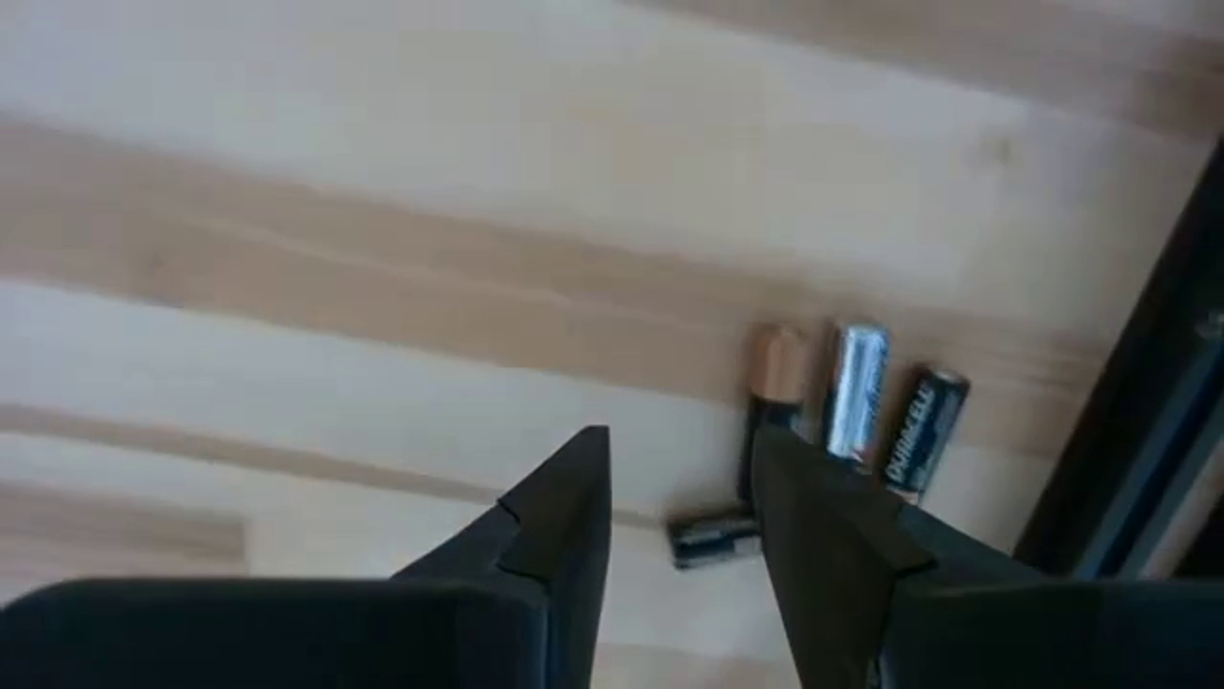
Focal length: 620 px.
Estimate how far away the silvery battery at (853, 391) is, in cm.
16.1
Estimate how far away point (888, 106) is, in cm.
14.6
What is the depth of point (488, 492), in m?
0.18
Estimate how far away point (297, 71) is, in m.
0.14
